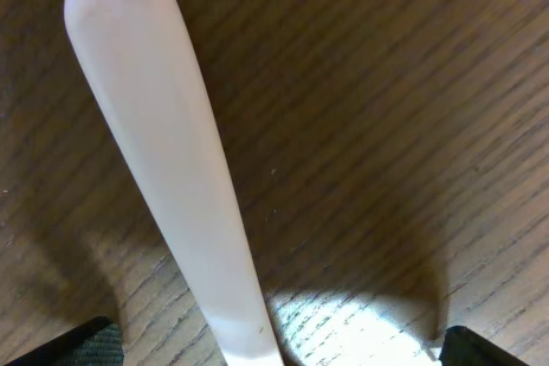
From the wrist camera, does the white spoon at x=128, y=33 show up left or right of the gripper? left
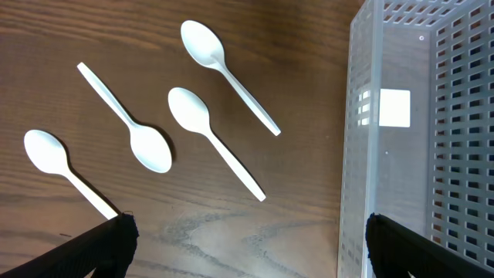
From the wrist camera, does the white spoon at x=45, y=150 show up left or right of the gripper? left
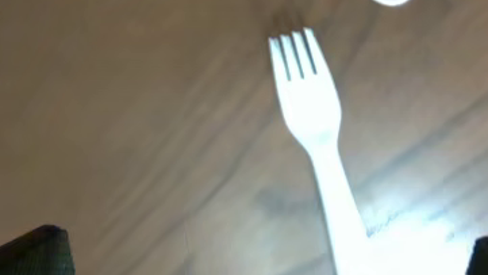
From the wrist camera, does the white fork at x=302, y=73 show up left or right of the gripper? right
